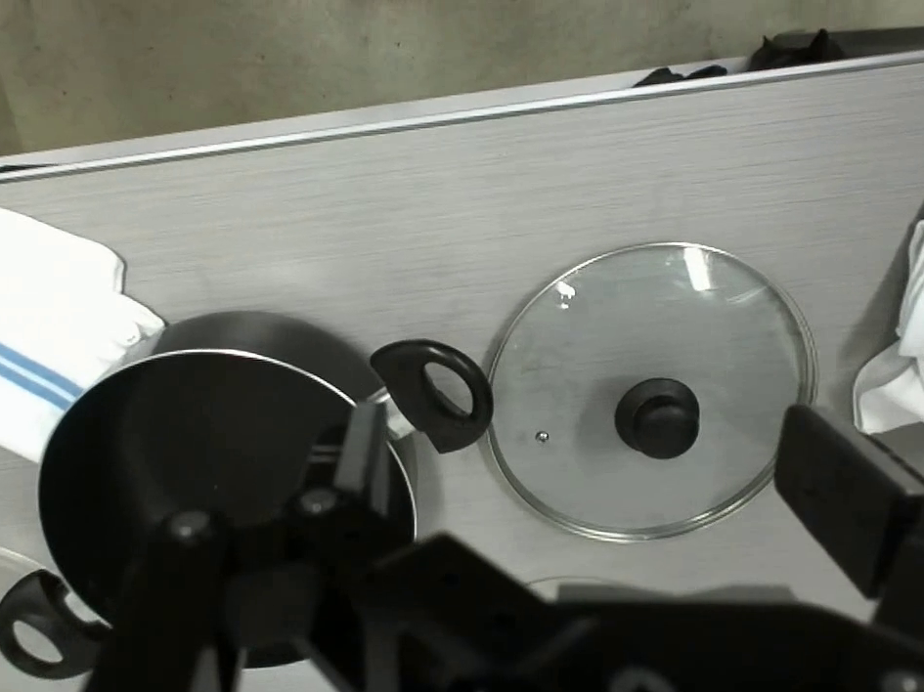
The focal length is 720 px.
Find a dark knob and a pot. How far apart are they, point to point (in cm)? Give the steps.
Dark knob: pixel (655, 411), depth ≈ 51.4 cm
Pot: pixel (186, 436), depth ≈ 56.1 cm
Offset in the image plane ≈ 35.4 cm
Depth offset = 56.1 - 51.4 = 4.7 cm
Total distance = √(offset in the image plane² + depth offset²) = √(35.4² + 4.7²) = 35.7 cm
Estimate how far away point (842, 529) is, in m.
0.14
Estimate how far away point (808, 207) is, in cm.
50.0
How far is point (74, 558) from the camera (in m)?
0.49
